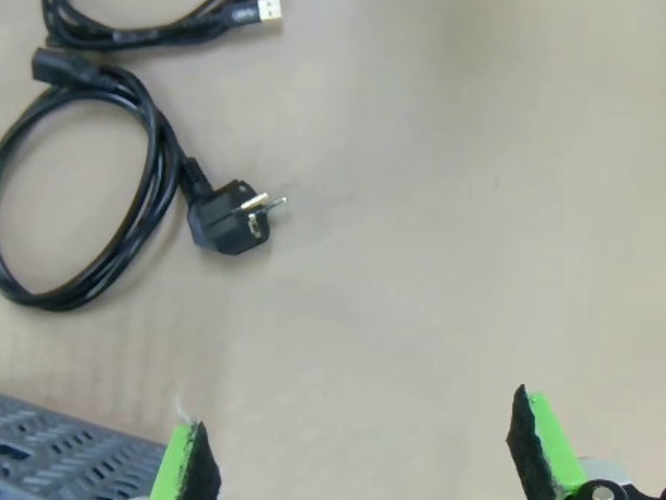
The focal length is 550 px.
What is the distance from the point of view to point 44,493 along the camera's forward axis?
19.3 cm

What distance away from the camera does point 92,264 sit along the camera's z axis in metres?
0.298

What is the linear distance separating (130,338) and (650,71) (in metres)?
0.367

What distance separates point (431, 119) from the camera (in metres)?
0.307

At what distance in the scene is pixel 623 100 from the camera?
29.8 centimetres

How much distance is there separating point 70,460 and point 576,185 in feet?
1.048

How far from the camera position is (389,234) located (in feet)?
1.002

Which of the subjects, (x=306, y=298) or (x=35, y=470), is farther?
(x=306, y=298)

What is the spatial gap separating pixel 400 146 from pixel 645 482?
0.857ft

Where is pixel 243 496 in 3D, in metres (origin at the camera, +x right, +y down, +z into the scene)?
(-0.056, 0.148, 0.304)

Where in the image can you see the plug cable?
(164, 160)

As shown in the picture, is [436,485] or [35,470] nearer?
[35,470]

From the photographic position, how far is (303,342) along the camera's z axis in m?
0.306

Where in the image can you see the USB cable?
(152, 21)

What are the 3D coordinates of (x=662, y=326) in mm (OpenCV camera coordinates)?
(200, 44, 289)

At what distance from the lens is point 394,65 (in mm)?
310

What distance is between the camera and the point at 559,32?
30.3 cm

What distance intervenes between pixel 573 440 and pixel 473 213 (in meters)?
0.149
